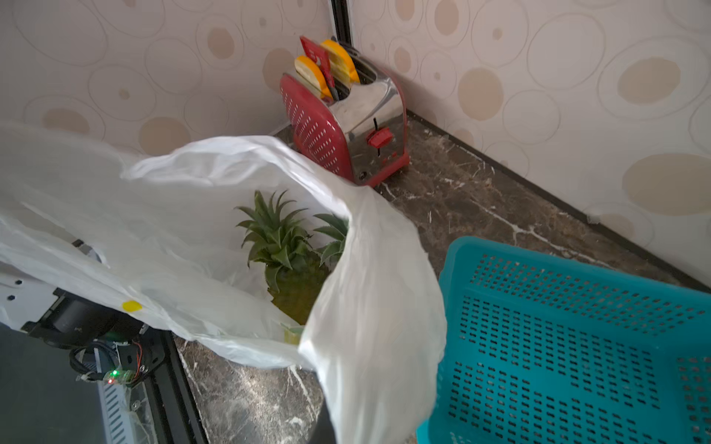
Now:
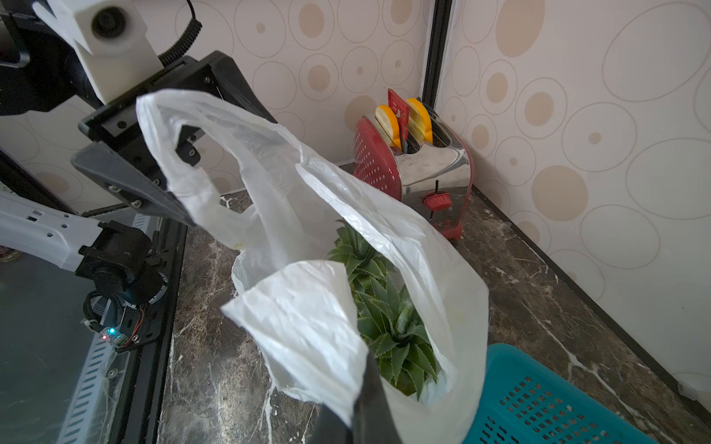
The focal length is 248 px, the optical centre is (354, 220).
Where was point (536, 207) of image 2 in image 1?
[464, 113]
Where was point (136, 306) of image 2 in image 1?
[128, 342]
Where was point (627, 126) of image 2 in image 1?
[520, 15]
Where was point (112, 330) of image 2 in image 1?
[115, 372]
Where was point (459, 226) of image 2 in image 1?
[405, 154]
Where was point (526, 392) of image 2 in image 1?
[486, 265]
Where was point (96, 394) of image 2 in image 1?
[129, 428]
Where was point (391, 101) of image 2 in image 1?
[307, 50]
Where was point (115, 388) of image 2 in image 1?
[145, 415]
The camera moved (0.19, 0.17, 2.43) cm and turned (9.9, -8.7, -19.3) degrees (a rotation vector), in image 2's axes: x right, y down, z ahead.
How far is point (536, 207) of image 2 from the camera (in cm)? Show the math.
Match in image 1: (464, 113)
Lens distortion: small
With the camera's turn undone = (464, 113) rotated by (-9.9, 8.7, 19.3) degrees = (530, 202)
Parallax in x = 530 − 536 = -6 px, too small to triangulate
Depth by eye ≈ 53.6 cm
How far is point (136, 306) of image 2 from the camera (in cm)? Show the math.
Match in image 1: (128, 342)
Lens distortion: small, but non-square pixels can throw off triangulation
Depth by eye ≈ 45.1 cm
